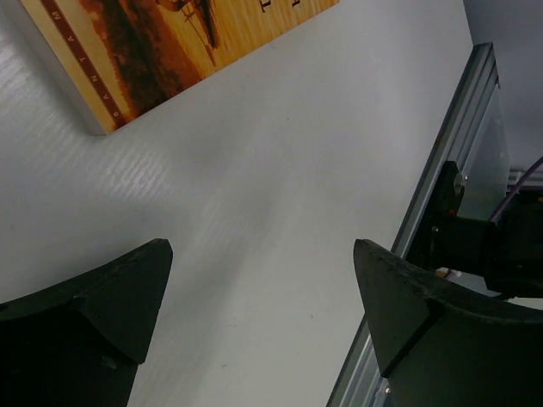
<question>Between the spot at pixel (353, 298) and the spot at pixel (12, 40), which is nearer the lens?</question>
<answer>The spot at pixel (12, 40).</answer>
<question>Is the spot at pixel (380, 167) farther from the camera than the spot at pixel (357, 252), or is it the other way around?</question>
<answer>The spot at pixel (380, 167).</answer>
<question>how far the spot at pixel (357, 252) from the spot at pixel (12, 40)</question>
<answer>155 mm.</answer>
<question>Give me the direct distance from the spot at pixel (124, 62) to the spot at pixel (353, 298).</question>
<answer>265 mm.</answer>
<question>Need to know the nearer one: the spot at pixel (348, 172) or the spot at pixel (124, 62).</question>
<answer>The spot at pixel (124, 62).</answer>
